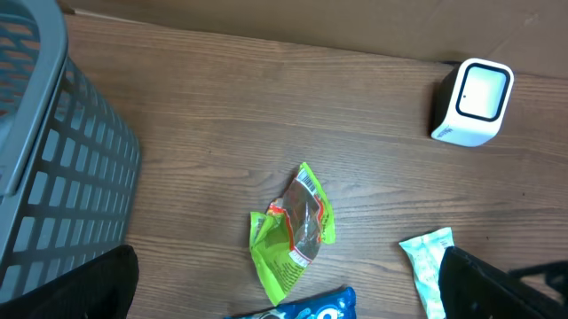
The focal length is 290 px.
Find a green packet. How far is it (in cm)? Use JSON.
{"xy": [290, 229], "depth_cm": 40.8}
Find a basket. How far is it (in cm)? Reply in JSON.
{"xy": [69, 147], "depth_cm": 26.8}
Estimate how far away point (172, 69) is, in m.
0.523
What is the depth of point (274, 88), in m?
0.524
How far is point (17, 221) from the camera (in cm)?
19.5
